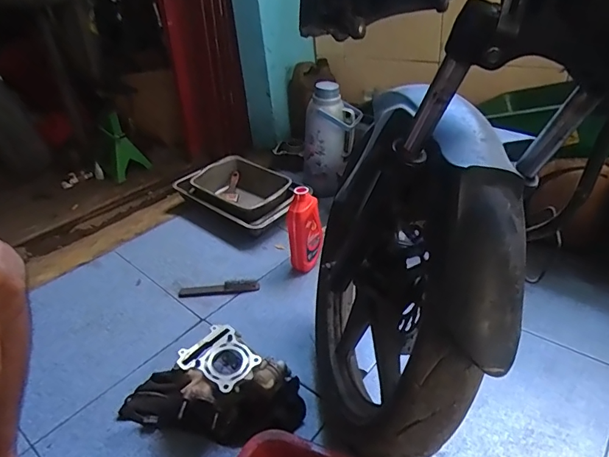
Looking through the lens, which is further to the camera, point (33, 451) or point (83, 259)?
point (83, 259)

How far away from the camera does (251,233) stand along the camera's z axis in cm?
131.1

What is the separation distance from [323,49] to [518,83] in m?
0.82

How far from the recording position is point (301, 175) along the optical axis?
167.4 cm

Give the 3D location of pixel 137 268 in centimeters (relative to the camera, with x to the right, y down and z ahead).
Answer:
(-47.2, 11.3, 123.3)

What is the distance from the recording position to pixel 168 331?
1033mm

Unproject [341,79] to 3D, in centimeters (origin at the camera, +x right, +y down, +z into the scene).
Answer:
(15.8, -62.7, 183.4)

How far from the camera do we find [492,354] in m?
0.41

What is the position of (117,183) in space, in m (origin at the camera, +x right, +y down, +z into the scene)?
(-0.786, -0.190, 1.828)

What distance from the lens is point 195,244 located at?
51.91 inches

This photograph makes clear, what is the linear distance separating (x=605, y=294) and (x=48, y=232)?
1.69 metres

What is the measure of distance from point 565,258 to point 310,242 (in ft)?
2.14

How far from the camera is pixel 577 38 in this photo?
363mm

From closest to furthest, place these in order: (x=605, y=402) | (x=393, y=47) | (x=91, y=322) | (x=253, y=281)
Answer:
(x=605, y=402)
(x=91, y=322)
(x=253, y=281)
(x=393, y=47)

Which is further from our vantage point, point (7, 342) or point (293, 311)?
point (293, 311)

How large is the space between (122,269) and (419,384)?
3.210 ft

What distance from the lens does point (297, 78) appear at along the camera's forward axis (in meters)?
1.73

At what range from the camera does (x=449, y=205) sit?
0.46 m

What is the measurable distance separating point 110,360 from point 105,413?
12.9 cm

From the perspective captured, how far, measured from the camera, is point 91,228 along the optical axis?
1.64 m

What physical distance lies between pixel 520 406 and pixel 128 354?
0.81 meters

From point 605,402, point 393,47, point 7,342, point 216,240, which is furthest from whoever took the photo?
point 393,47

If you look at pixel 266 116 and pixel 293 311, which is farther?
pixel 266 116
